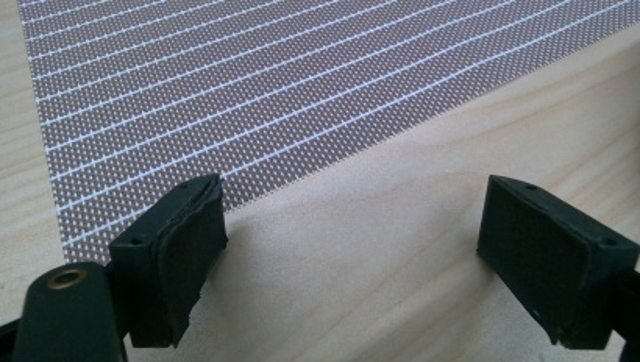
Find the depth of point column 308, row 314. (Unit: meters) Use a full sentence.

Measured from the camera, point column 308, row 314 is 0.095 m away.

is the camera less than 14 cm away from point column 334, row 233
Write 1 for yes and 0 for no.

1

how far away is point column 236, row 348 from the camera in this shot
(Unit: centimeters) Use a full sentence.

The range from the camera to point column 236, row 348 is 9.2 cm.

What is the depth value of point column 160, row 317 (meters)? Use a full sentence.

From where the picture was taken, point column 160, row 317 is about 0.063 m away.

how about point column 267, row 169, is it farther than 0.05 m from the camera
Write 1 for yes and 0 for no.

1

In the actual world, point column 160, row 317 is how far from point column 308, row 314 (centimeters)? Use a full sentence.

From point column 160, row 317 to point column 308, row 314 it is 4.3 cm.

